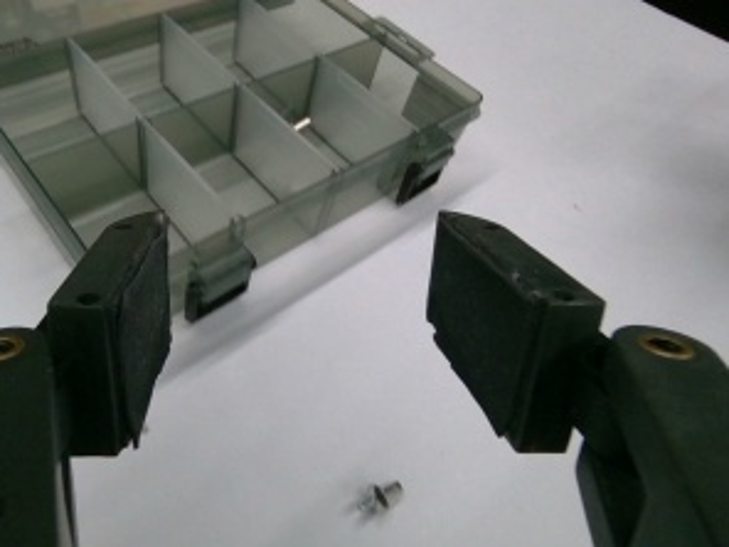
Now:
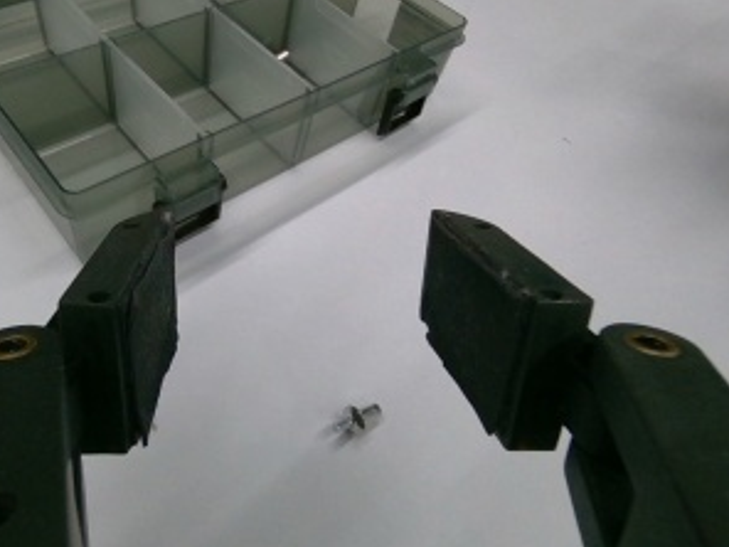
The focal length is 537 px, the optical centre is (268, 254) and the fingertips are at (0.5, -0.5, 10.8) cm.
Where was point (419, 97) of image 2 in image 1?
[437, 169]
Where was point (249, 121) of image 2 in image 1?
[283, 203]
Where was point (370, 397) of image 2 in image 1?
[391, 475]
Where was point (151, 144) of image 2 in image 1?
[180, 213]
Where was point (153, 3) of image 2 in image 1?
[182, 72]
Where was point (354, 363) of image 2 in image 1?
[373, 439]
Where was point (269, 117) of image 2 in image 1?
[301, 198]
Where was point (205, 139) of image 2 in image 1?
[239, 223]
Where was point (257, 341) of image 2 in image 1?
[280, 416]
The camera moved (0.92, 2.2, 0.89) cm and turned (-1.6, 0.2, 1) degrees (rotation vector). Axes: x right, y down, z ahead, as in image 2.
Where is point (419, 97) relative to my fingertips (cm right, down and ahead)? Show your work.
In image 1: (437, 169)
Lens distortion: small
Corrected for the turn = (437, 169) rotated by (1.6, -0.2, -1) degrees = (434, 151)
Shift in y = 151 − 97 = 54 px
Pixels from centre = 151 − 254 = -103 px
Depth = (focal length × move down − pixels from centre × move ahead) / shift = (537 × 2.2 − (-103) × 0.89) / 54 = (1181.4 − (-91.67)) / 54 = 1273.07 / 54 = 23.6 cm
Right of the camera = (x − centre x) × depth / focal length = (419 − 268) × 23.6 / 537 = 6.6 cm
Down from the camera = (y − centre y) × depth / focal length = (97 − 254) × 23.6 / 537 = -6.9 cm
From the fingertips = (right, down, depth) − fingertips = (6.6, -6.9, 23.6) − (0.5, -0.5, 10.8) = (6.1, -6.4, 12.8) cm
Is that point where the fingertips would close? no
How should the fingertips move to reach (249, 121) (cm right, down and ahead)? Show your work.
In image 1: (283, 203)
Lens distortion: small
Corrected for the turn = (283, 203) rotated by (1.6, -0.2, -1) degrees = (280, 188)
Shift in y = 188 − 121 = 67 px
Pixels from centre = 188 − 254 = -66 px
Depth = (focal length × move down − pixels from centre × move ahead) / shift = (537 × 2.2 − (-66) × 0.89) / 67 = (1181.4 − (-58.74)) / 67 = 1240.14 / 67 = 18.5 cm
Right of the camera = (x − centre x) × depth / focal length = (249 − 268) × 18.5 / 537 = -0.7 cm
Down from the camera = (y − centre y) × depth / focal length = (121 − 254) × 18.5 / 537 = -4.6 cm
From the fingertips = (right, down, depth) − fingertips = (-0.7, -4.6, 18.5) − (0.5, -0.5, 10.8) = (-1.2, -4.1, 7.7) cm
Is that point where the fingertips would close? no
